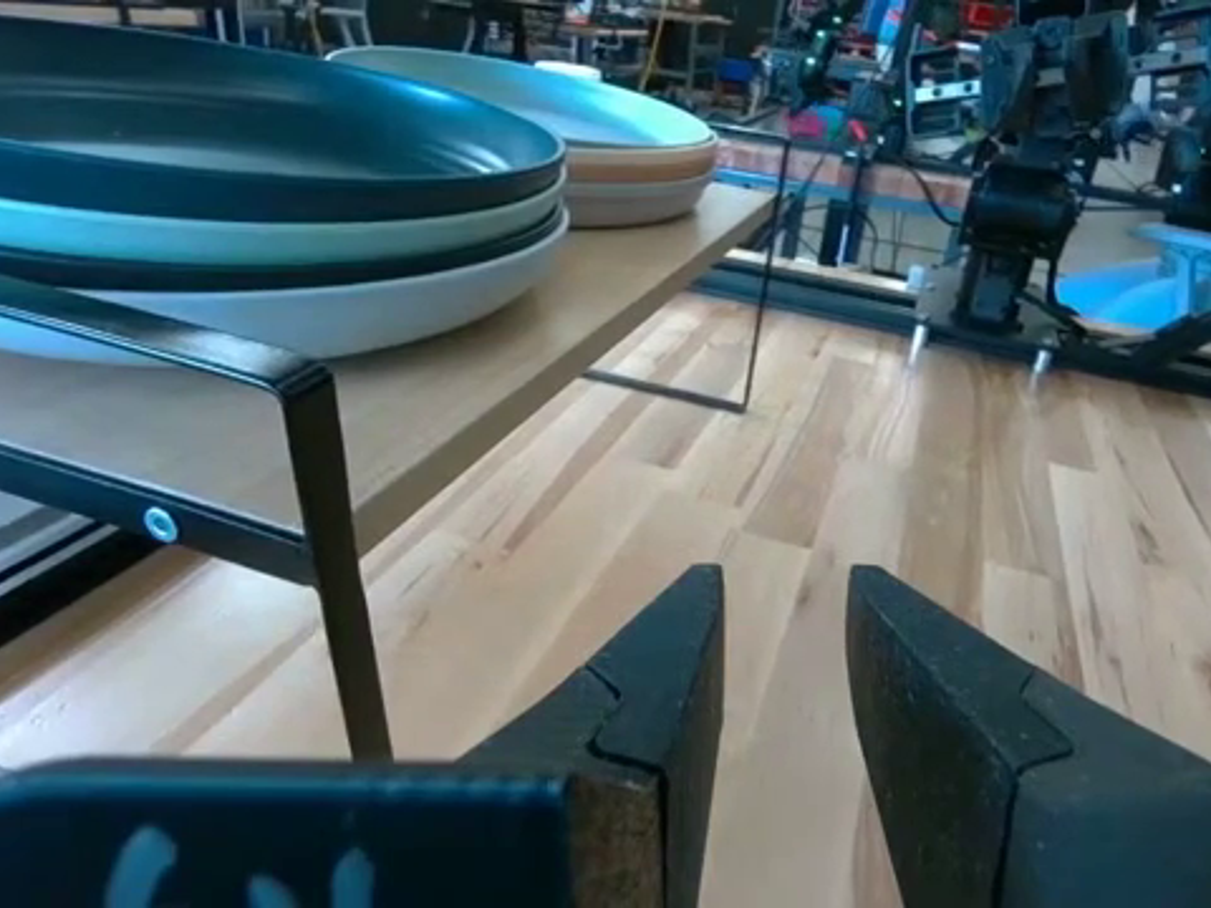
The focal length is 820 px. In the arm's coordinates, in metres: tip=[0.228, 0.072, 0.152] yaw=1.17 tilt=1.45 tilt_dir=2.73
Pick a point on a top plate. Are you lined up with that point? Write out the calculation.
Top plate: pixel (601, 114)
Spot straight below the gripper: below the image
Gap right in the image ~ -0.083 m
Gap up in the image ~ 0.417 m
Image right, in the arm's axes = (cos(yaw), sin(yaw)) = (cos(1.17), sin(1.17)) = (0.390, 0.921)
Image up, in the arm's axes = (-sin(yaw), cos(yaw)) = (-0.921, 0.390)
Move = gap right * image right + gap up * image up = -0.083 * (0.390, 0.921) + 0.417 * (-0.921, 0.390) = (-0.416, 0.086) m
New position = tip + move = (0.228, 0.072) + (-0.416, 0.086) = (-0.188, 0.158) m
Distance to move = sqrt((-0.416)**2 + 0.086**2) = 0.425 m
Lined up (within 0.02 m)? 0.425 >= 0.02, so no
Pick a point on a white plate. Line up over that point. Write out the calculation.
White plate: pixel (326, 324)
Spot straight below the gripper: below the image
Gap right in the image ~ -0.102 m
Gap up in the image ~ 0.092 m
Image right, in the arm's axes = (cos(yaw), sin(yaw)) = (cos(1.17), sin(1.17)) = (0.390, 0.921)
Image up, in the arm's axes = (-sin(yaw), cos(yaw)) = (-0.921, 0.390)
Move = gap right * image right + gap up * image up = -0.102 * (0.390, 0.921) + 0.092 * (-0.921, 0.390) = (-0.125, -0.058) m
New position = tip + move = (0.228, 0.072) + (-0.125, -0.058) = (0.103, 0.014) m
Distance to move = sqrt((-0.125)**2 + (-0.058)**2) = 0.138 m
Lined up before moving (within 0.02 m)? 0.138 >= 0.02, so no
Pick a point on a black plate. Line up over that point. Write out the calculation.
Black plate: pixel (124, 122)
Spot straight below the gripper: below the image
Gap right in the image ~ -0.212 m
Gap up in the image ~ 0.199 m
Image right, in the arm's axes = (cos(yaw), sin(yaw)) = (cos(1.17), sin(1.17)) = (0.390, 0.921)
Image up, in the arm's axes = (-sin(yaw), cos(yaw)) = (-0.921, 0.390)
Move = gap right * image right + gap up * image up = -0.212 * (0.390, 0.921) + 0.199 * (-0.921, 0.390) = (-0.266, -0.118) m
New position = tip + move = (0.228, 0.072) + (-0.266, -0.118) = (-0.038, -0.046) m
Distance to move = sqrt((-0.266)**2 + (-0.118)**2) = 0.291 m
Lined up before moving (within 0.02 m)? 0.291 >= 0.02, so no
